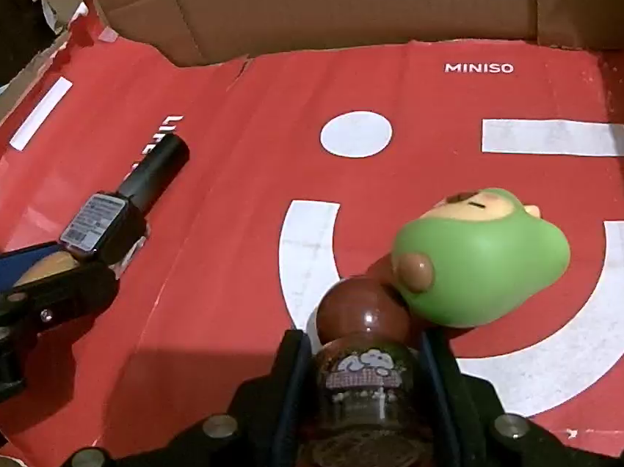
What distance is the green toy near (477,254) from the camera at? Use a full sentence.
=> From the viewpoint of this photo, the green toy near (477,254) is 10.4 cm away.
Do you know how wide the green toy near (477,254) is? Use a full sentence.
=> The green toy near (477,254) has a width of 4.2 cm.
